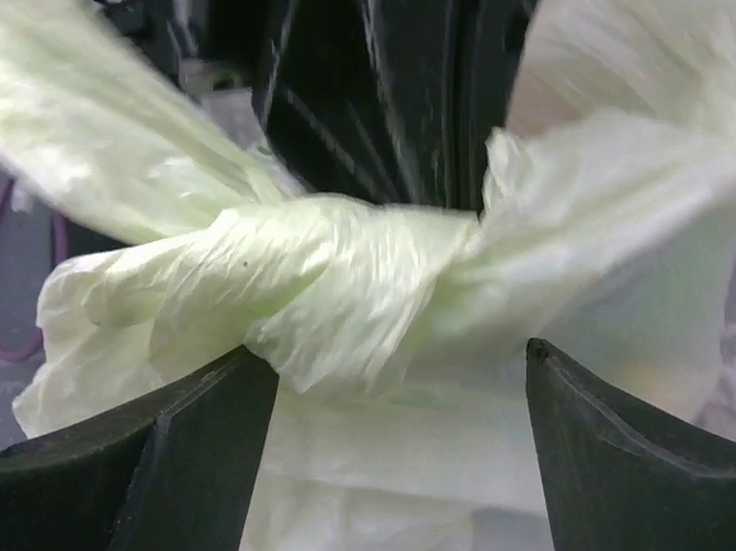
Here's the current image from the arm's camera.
### Tell me how far into the scene the spot at pixel [83, 377] sits, measured from the camera.
13 centimetres

### Check whether the distance from the camera to the spot at pixel [290, 312] exceeds 6 centimetres. (Y/N)
Y

### Need depth of the spot at pixel [331, 250] from the camera.
11 centimetres

### Could you tell me how far apart the spot at pixel [528, 260] and the spot at pixel [290, 312] really are?
5 centimetres

### Tell me if the spot at pixel [525, 347] is nearer to the camera than 6 centimetres. (Y/N)
N

### Find the depth of the spot at pixel [528, 260].
11 centimetres

### How far back from the lens is the spot at pixel [337, 290]?
12 centimetres

